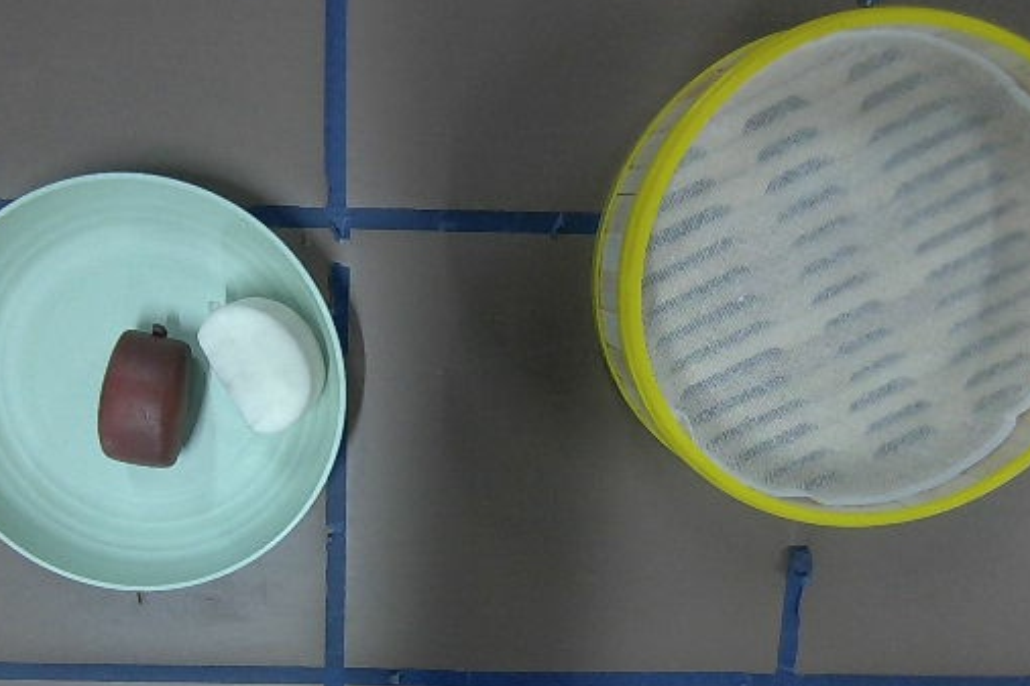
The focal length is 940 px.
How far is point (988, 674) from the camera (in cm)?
50.5
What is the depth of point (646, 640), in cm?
49.8
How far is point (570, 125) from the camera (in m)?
0.444
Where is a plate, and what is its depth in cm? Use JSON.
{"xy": [92, 259], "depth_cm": 45.0}
